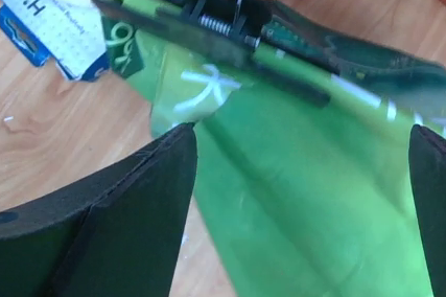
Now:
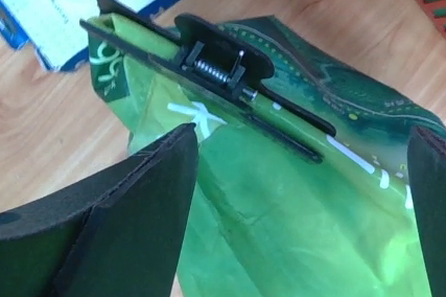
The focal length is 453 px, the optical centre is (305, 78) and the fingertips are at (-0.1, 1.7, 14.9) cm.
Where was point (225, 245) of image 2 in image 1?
[251, 200]
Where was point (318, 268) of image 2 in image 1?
[341, 213]
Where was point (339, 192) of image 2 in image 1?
[352, 133]
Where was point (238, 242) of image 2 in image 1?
[264, 196]
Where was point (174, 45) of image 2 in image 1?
[179, 7]
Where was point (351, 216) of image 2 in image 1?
[366, 157]
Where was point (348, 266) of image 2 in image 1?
[370, 207]
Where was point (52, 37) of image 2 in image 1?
[71, 48]
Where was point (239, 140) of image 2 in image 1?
[252, 100]
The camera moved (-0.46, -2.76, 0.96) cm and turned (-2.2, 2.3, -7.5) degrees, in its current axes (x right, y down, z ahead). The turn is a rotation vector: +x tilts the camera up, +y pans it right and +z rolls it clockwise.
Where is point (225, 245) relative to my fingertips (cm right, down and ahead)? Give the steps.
In image 1: (251, 200)
Lens distortion: small
With the camera's turn undone = (251, 200) rotated by (2.2, -2.3, 7.5) degrees = (219, 173)
Disparity in y = 173 - 245 = -72 px
Pixels from centre = 173 - 78 = 95 px
Depth = (focal length * move down - pixels from centre * move ahead) / disparity = (453 * (-2.76) - 95 * 0.96) / (-72) = (-1250.28 - 91.2) / (-72) = -1341.48 / (-72) = 18.6 cm
Right of the camera = (x - centre x) * depth / focal length = (225 - 305) * 18.6 / 453 = -3.3 cm
Down from the camera = (y - centre y) * depth / focal length = (245 - 78) * 18.6 / 453 = 6.9 cm
From the fingertips = (right, down, depth) - fingertips = (-3.3, 6.9, 18.6) - (-0.1, 1.7, 14.9) = (-3.2, 5.2, 3.7) cm
Would closing now pinch that exact spot? no
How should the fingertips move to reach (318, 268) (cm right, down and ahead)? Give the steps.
In image 1: (341, 213)
Lens distortion: small
With the camera's turn undone = (341, 213) rotated by (2.2, -2.3, 7.5) degrees = (306, 196)
Disparity in y = 196 - 268 = -72 px
Pixels from centre = 196 - 78 = 118 px
Depth = (focal length * move down - pixels from centre * move ahead) / disparity = (453 * (-2.76) - 118 * 0.96) / (-72) = (-1250.28 - 113.28) / (-72) = -1363.56 / (-72) = 18.9 cm
Right of the camera = (x - centre x) * depth / focal length = (318 - 305) * 18.9 / 453 = 0.5 cm
Down from the camera = (y - centre y) * depth / focal length = (268 - 78) * 18.9 / 453 = 7.9 cm
From the fingertips = (right, down, depth) - fingertips = (0.5, 7.9, 18.9) - (-0.1, 1.7, 14.9) = (0.6, 6.2, 4.0) cm
Would closing now pinch that exact spot? no
